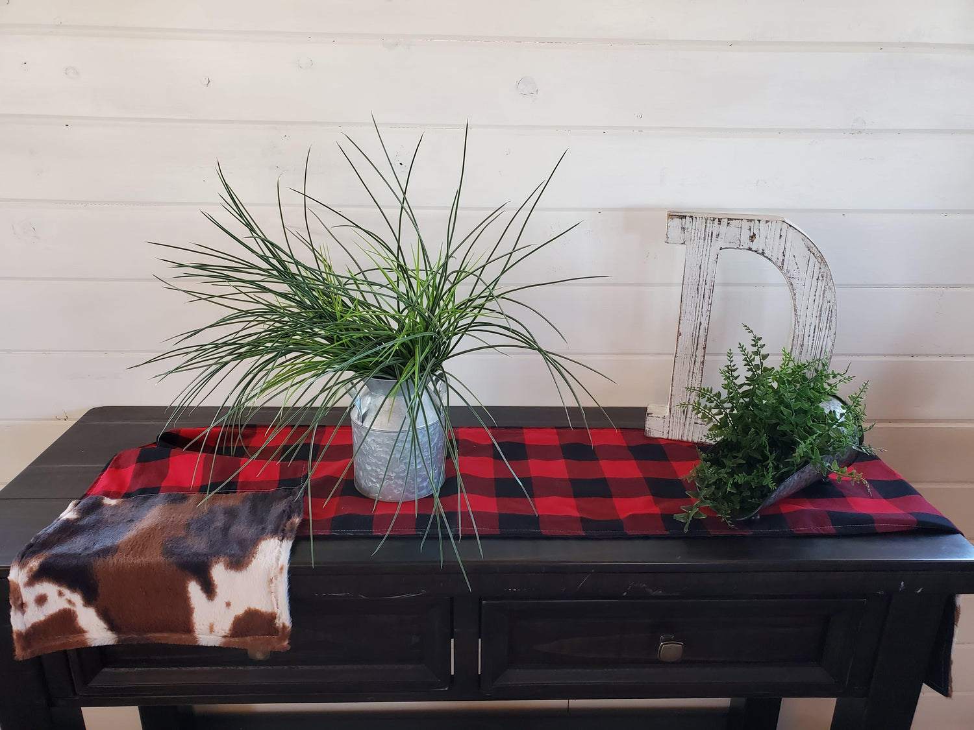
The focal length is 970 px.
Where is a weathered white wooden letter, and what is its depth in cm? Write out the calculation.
Position in the image: (702, 296)
Edge pixels: (648, 434), (792, 226)
Span in the image = sqrt((792 - 648)**2 + (434 - 226)**2) = 253 px
Physical span ~ 35.5 cm
Depth = focal length * physical span / span in the image = 970 * 35.5 / 253 = 136.1 cm
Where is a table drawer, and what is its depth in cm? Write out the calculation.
Position in the image: (689, 624)
Edge pixels: (481, 647), (876, 638)
Span in the image = sqrt((876 - 481)**2 + (647 - 638)**2) = 395 px
Physical span ~ 49.6 cm
Depth = focal length * physical span / span in the image = 970 * 49.6 / 395 = 121.8 cm
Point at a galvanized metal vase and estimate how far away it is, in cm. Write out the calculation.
Position in the image: (397, 442)
Edge pixels: (381, 379), (409, 500)
Span in the image = sqrt((409 - 381)**2 + (500 - 379)**2) = 124 px
Physical span ~ 15.6 cm
Depth = focal length * physical span / span in the image = 970 * 15.6 / 124 = 122.0 cm
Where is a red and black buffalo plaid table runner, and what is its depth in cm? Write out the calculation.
Position in the image: (495, 496)
Edge pixels: (109, 467), (956, 531)
Span in the image = sqrt((956 - 109)**2 + (531 - 467)**2) = 849 px
Physical span ~ 112.8 cm
Depth = focal length * physical span / span in the image = 970 * 112.8 / 849 = 128.9 cm
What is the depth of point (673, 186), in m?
1.457
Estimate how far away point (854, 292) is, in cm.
151.3
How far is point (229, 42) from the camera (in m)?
1.373
